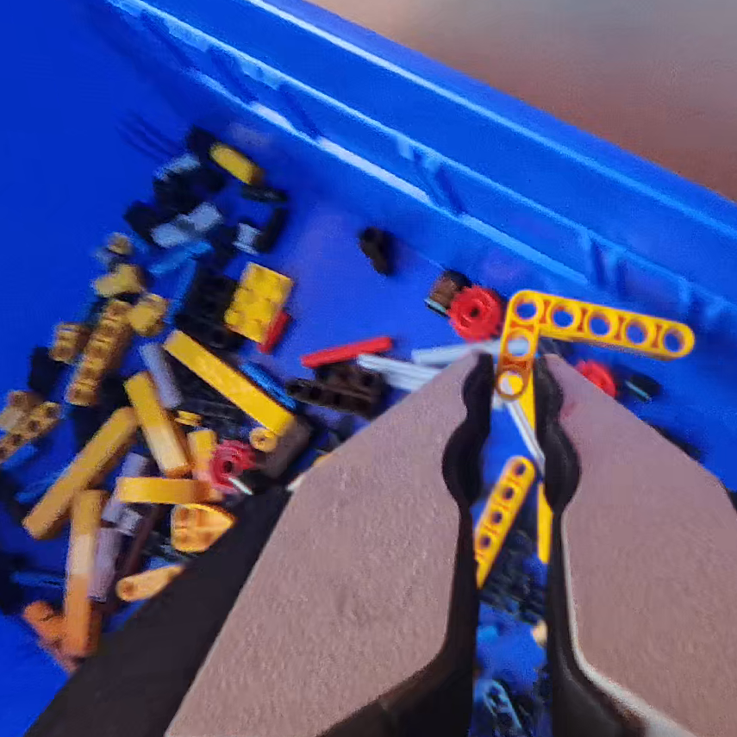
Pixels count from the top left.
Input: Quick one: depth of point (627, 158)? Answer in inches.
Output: About 4.6 inches
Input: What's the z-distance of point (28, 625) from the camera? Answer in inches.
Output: About 10.3 inches
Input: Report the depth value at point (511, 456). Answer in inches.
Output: About 8.2 inches
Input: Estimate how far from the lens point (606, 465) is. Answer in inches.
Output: About 3.7 inches
